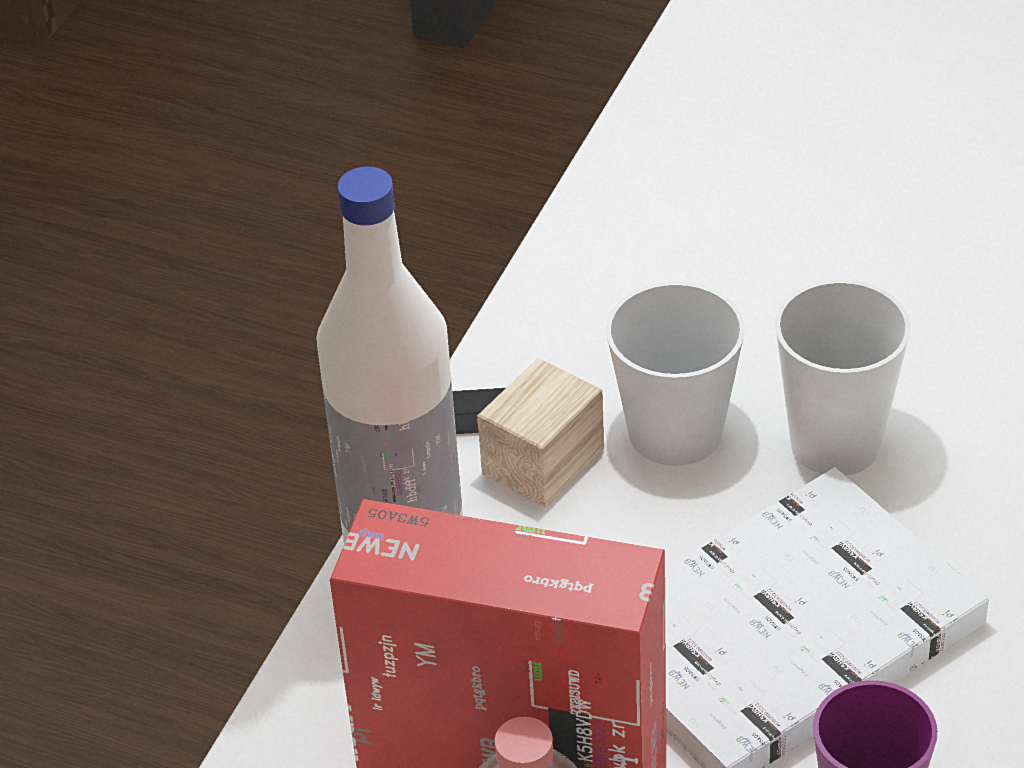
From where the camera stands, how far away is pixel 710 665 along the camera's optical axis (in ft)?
5.142

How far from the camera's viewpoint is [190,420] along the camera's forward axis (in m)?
2.924

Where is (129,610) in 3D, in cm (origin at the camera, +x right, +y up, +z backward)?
(-39.3, -23.3, -273.3)

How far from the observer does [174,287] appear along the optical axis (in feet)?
10.102

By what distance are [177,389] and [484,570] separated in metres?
1.608

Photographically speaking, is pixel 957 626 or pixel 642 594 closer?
pixel 642 594

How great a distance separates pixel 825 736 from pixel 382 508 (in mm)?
279

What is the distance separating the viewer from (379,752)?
1494 millimetres

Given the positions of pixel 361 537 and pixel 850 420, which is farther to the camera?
pixel 850 420

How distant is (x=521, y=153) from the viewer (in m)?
3.222

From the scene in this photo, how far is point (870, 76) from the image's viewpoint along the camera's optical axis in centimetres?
198.8

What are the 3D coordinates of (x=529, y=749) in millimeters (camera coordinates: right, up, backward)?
(9, -189, -1377)

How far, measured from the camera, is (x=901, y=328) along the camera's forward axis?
1656mm

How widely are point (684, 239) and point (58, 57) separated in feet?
5.620

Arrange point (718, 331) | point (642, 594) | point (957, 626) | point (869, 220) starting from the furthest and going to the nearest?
1. point (869, 220)
2. point (718, 331)
3. point (957, 626)
4. point (642, 594)

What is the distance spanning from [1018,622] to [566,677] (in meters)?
0.347

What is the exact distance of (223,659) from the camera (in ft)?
8.796
